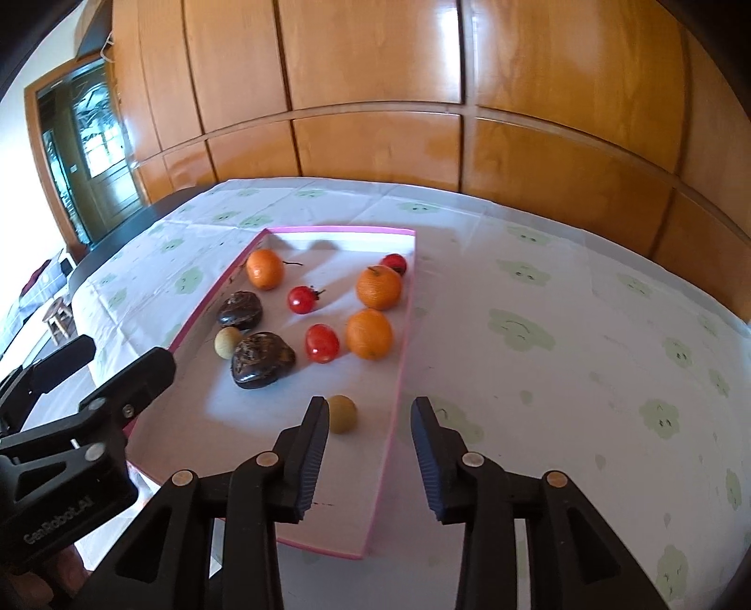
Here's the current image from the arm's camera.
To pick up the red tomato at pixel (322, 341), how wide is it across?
0.025 meters
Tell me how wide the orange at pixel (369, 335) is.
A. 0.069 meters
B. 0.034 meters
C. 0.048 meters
B. 0.034 meters
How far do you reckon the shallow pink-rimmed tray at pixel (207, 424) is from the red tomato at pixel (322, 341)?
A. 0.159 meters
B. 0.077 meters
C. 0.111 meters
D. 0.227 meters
C. 0.111 meters
